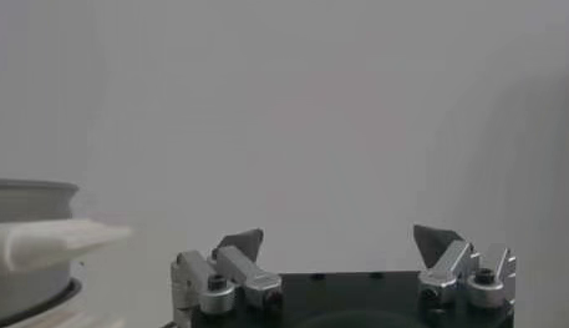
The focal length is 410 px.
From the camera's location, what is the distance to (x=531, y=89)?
573 mm

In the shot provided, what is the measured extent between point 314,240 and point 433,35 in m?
0.344

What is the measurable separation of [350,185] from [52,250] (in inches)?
16.20

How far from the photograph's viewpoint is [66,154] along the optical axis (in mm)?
589

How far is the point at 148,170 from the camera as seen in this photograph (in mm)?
581

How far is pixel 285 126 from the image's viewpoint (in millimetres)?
577

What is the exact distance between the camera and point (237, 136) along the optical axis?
22.78 inches

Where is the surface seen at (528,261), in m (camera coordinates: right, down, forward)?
(0.346, 0.138, 0.551)

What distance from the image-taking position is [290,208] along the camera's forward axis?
0.568m

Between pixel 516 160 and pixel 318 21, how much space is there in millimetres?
352

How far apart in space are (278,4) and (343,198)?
0.294 m

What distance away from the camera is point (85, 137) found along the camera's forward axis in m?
0.589

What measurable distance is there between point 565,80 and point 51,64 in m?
0.747

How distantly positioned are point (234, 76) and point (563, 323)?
57.8 cm

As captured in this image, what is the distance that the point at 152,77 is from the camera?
0.589 m

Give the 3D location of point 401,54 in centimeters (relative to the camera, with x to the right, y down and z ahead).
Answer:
(17.1, -16.0, 58.0)

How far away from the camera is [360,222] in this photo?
0.563 m

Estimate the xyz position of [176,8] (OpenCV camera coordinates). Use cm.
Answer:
(-15.3, -22.2, 59.4)
